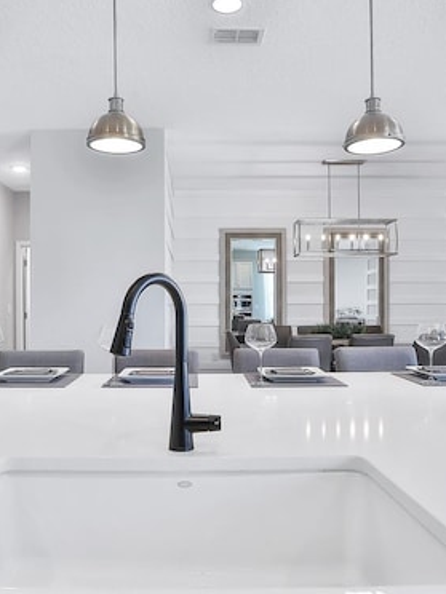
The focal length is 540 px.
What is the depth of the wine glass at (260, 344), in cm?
195.9
